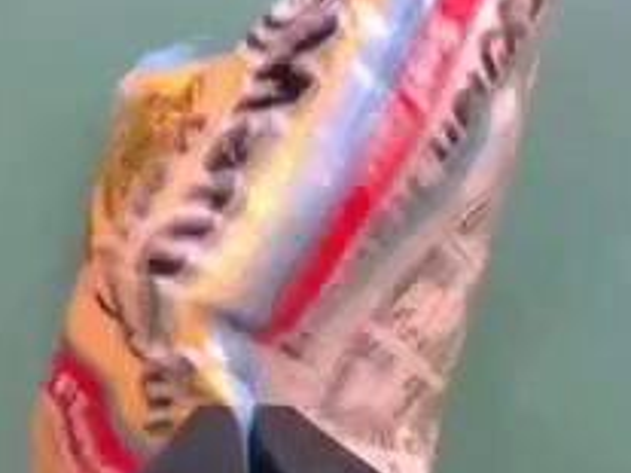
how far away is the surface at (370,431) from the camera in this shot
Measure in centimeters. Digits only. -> 13.7
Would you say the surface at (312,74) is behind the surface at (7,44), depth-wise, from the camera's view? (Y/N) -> N
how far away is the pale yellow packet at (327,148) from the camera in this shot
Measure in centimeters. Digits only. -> 12.9
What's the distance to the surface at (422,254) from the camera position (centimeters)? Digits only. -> 13.7
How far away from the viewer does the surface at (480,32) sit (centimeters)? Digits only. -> 13.7
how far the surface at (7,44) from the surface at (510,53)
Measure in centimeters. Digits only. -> 15.0
